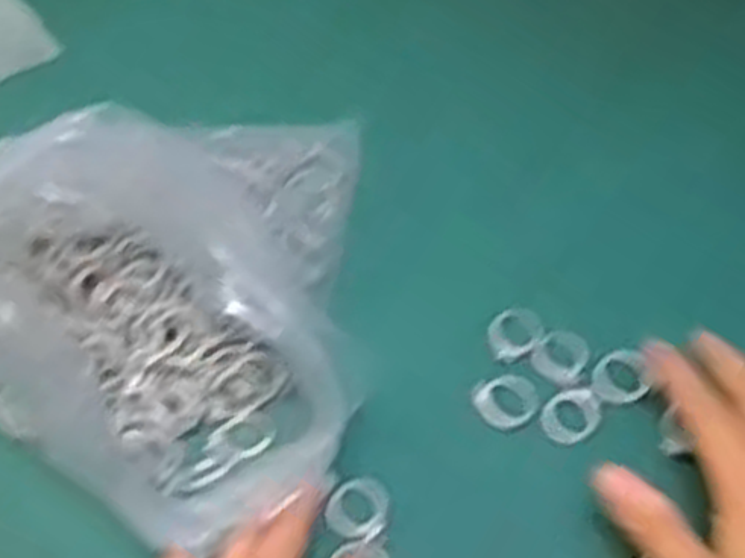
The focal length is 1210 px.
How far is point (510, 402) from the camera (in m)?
0.50
